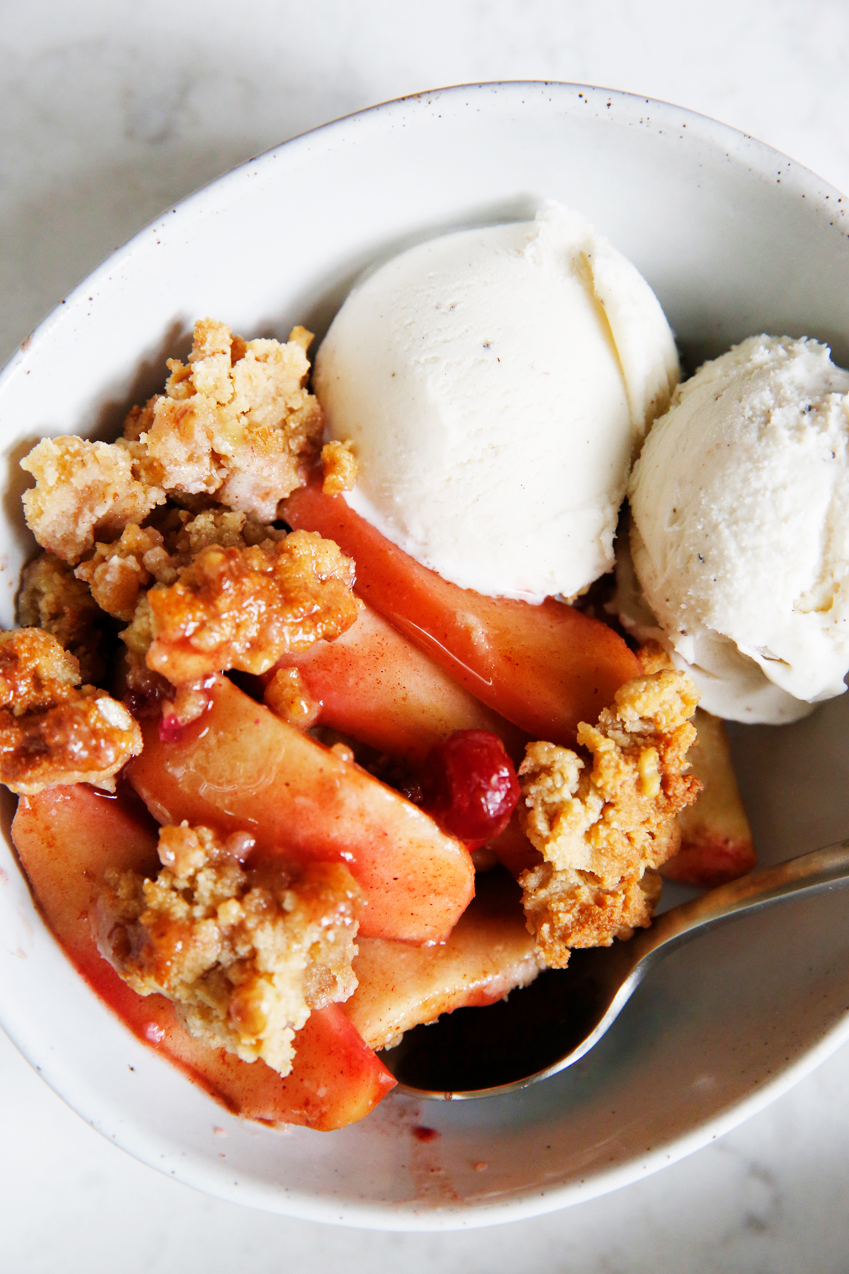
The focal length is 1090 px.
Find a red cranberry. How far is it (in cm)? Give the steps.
Position in the image: (470, 785)
Endpoints: (462, 730), (479, 844)
Apparent span = √((479 - 462)² + (844 - 730)²) = 115 px
Actual span ≈ 1.5 cm
Depth = focal length × actual span / apparent span = 1090 × 1.5 / 115 = 14.2 cm
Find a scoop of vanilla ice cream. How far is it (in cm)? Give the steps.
Position in the image: (498, 401)
Endpoints: (475, 585), (551, 203)
Apparent span = √((551 - 475)² + (585 - 203)²) = 389 px
Actual span ≈ 5.6 cm
Depth = focal length × actual span / apparent span = 1090 × 5.6 / 389 = 15.7 cm
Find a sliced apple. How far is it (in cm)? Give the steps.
Position in the image: (65, 904)
Endpoints: (19, 812), (344, 1125)
Apparent span = √((344 - 19)² + (1125 - 812)²) = 451 px
Actual span ≈ 6.1 cm
Depth = focal length × actual span / apparent span = 1090 × 6.1 / 451 = 14.7 cm
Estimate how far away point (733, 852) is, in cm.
16.9
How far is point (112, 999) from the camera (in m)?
0.150
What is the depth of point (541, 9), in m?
0.183
